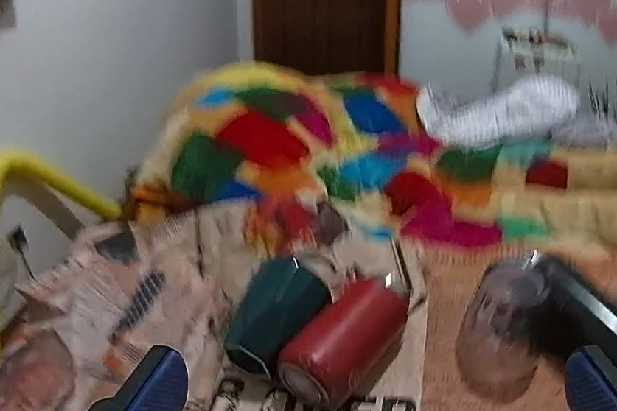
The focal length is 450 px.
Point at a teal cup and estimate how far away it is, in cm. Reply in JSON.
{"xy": [283, 297], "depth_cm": 35.1}
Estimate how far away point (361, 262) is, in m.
0.59
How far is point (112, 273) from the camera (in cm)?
59.9
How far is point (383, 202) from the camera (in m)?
0.80
